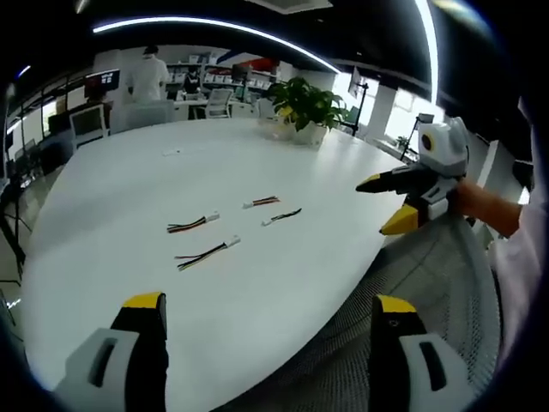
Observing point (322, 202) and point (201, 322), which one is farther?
point (322, 202)

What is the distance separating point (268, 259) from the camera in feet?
0.822

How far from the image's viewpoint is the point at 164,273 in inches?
7.64

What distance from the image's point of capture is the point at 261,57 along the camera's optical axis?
3.988m

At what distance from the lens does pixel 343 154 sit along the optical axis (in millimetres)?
817

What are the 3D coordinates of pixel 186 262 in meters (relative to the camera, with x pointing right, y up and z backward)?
(-0.118, -0.067, -0.217)

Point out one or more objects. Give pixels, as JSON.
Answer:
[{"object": "round white table", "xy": [103, 249]}]

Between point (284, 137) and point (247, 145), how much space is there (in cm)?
24.1

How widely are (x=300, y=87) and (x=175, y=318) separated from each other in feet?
2.842

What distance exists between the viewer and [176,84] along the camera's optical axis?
3.219 meters

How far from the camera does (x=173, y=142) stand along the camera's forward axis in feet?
1.925

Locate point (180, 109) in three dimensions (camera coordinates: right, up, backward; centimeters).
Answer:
(-167.6, 183.9, -253.1)

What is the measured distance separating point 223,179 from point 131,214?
223 mm

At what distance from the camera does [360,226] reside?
357mm

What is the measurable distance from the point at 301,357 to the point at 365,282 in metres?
0.151

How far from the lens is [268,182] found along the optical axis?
433 mm

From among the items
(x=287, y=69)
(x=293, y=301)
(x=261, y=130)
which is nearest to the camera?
(x=293, y=301)

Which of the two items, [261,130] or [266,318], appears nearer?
[266,318]
